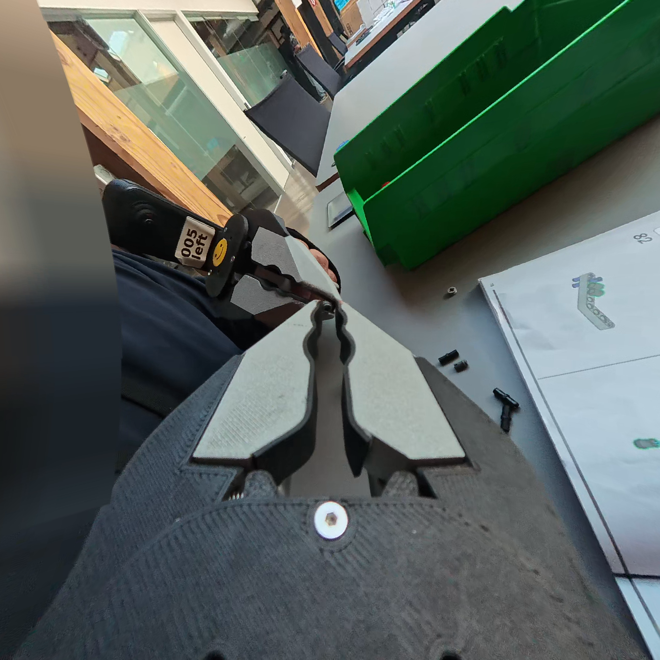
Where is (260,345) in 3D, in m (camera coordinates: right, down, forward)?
(-0.025, 0.006, 0.101)

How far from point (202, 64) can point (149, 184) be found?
452.5cm

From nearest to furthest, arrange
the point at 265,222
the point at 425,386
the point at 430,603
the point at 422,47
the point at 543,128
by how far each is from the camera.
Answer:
the point at 430,603 < the point at 425,386 < the point at 265,222 < the point at 543,128 < the point at 422,47

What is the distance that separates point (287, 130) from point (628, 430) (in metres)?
1.323

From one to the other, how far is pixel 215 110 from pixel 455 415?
16.293 ft

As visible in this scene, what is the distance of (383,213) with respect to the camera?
0.838 feet

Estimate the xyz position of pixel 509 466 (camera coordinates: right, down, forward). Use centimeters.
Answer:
(4.1, 3.1, 6.3)

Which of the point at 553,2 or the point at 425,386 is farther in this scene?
the point at 553,2

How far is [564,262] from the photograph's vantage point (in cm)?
21.0

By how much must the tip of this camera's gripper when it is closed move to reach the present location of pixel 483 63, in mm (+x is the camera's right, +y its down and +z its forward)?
(190, -316, 190)

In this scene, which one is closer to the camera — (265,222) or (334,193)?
(265,222)

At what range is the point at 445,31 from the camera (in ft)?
2.777

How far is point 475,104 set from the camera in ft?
1.211

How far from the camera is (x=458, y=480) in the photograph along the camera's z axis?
2.37 inches

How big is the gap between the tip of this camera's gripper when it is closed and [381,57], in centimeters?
172.2

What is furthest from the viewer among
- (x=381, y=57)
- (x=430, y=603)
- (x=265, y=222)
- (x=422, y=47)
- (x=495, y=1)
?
(x=381, y=57)

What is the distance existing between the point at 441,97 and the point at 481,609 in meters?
0.488

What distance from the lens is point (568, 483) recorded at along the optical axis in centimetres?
14.6

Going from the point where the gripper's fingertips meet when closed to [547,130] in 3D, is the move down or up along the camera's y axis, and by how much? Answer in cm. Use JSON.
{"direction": "up", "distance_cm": 15.0}

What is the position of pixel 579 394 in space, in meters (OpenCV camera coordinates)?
(0.142, 0.037, 0.157)

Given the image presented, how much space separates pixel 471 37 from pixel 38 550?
625mm

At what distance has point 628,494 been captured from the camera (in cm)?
12.2

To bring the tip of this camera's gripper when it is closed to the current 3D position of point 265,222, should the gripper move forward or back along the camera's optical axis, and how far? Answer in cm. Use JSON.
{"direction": "forward", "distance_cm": 5.4}

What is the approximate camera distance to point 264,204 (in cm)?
440.9

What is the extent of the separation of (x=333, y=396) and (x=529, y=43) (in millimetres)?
481

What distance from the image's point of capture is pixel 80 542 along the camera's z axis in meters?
0.192

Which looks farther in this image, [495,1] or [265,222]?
[495,1]
